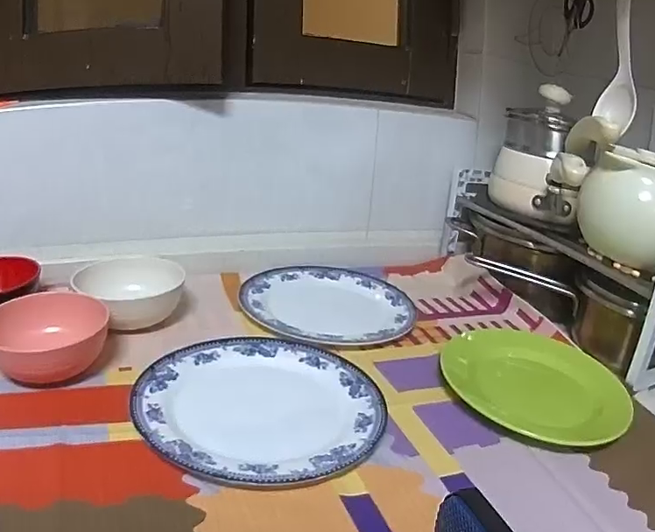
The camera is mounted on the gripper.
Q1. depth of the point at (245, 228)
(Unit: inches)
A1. 28.6

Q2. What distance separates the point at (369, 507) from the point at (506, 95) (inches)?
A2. 27.1

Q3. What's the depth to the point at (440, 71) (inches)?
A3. 32.9

